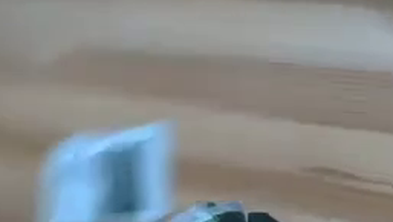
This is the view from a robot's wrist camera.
Looking at the spot at column 80, row 72 and the spot at column 277, row 149, the camera sits closer to the spot at column 277, row 149.
The camera sees the spot at column 185, row 98 at a depth of 10.1 inches.
Between the spot at column 80, row 72 and the spot at column 185, row 98, the distance is 2.5 inches.
The spot at column 202, row 184 appears at a camera distance of 9.0 inches.
The distance from the camera to the spot at column 362, row 66 is 9.8 inches.
The spot at column 179, row 170 sits 9.3 inches from the camera.
The camera depth at the spot at column 178, row 184 is 9.1 inches.
